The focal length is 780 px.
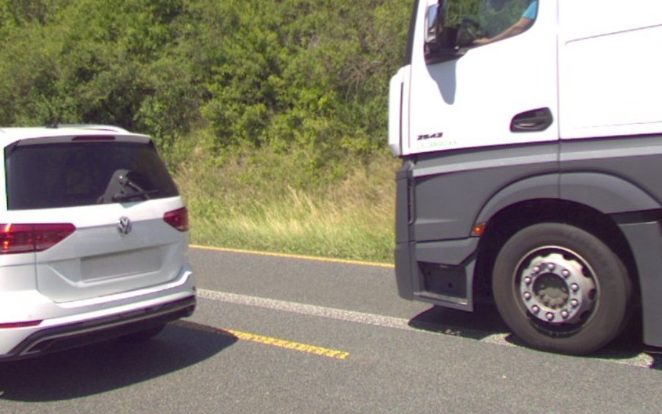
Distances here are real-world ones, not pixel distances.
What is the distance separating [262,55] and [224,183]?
12.9 metres

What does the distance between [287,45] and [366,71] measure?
7.38 ft

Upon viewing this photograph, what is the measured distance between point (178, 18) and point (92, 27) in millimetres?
2275

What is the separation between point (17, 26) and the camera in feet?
73.5

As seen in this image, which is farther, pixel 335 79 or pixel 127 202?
pixel 335 79

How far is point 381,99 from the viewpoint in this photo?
14.1m

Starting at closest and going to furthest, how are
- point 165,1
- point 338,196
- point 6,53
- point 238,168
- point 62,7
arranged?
point 238,168 < point 338,196 < point 6,53 < point 165,1 < point 62,7

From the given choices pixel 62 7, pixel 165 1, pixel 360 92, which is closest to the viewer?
pixel 360 92

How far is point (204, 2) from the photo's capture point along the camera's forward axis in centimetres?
1667

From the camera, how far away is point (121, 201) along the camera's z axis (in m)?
4.39

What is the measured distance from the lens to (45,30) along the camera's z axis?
861 inches

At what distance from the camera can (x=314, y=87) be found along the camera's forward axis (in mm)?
16368

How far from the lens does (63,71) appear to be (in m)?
18.8

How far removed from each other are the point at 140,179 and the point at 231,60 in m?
13.0

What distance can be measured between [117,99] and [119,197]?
568 inches

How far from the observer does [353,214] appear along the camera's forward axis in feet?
13.2

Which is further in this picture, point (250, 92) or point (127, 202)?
point (250, 92)

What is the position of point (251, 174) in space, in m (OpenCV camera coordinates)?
(-0.37, -0.14, 3.55)

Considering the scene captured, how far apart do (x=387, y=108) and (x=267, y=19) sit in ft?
12.5

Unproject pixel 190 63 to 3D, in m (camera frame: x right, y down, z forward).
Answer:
(-3.28, -3.23, 17.87)

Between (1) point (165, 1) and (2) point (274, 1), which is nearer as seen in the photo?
(2) point (274, 1)

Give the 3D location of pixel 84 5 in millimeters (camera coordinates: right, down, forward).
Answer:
(-6524, -5164, 19820)

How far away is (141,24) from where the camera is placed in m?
18.3
